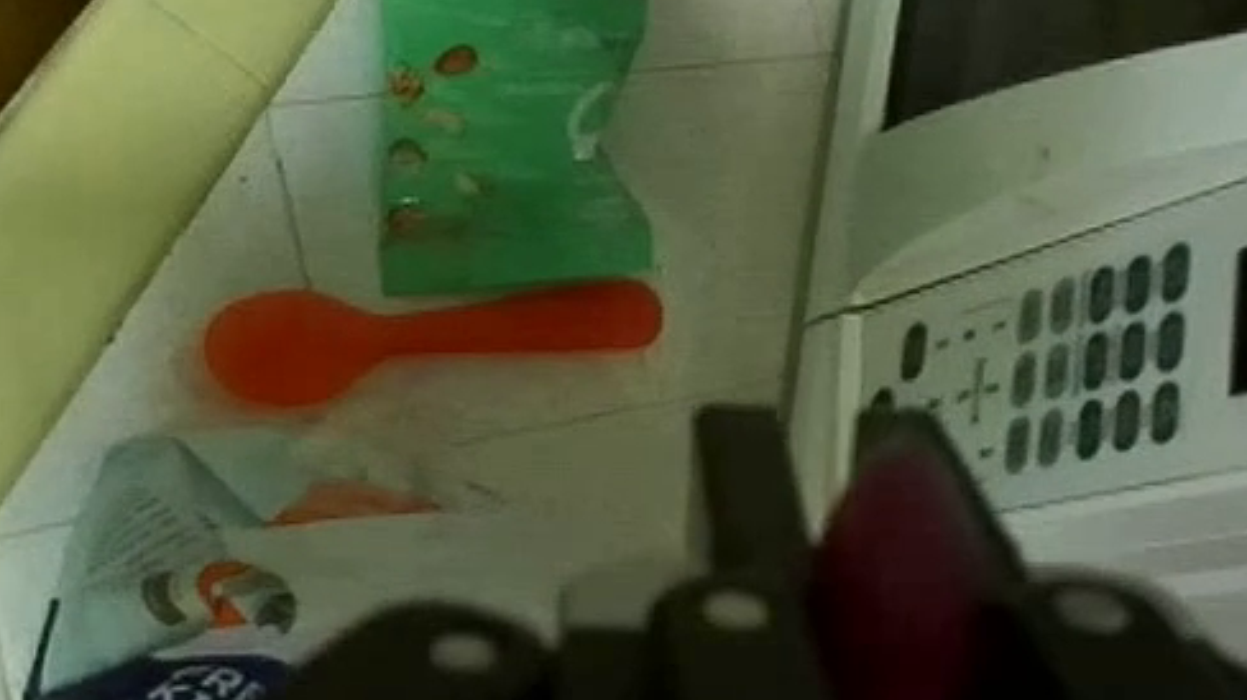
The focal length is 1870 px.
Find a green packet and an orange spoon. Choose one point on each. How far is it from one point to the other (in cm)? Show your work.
Green packet: at (512, 39), depth ≈ 56.9 cm
Orange spoon: at (297, 341), depth ≈ 53.1 cm
Difference in the image plane ≈ 11.1 cm
Depth difference = 56.9 − 53.1 = 3.8 cm
Total distance = √(difference in the image plane² + depth difference²) = √(11.1² + 3.8²) = 11.7 cm
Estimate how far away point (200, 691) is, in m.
0.424
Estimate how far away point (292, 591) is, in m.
0.355
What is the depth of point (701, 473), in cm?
15.4
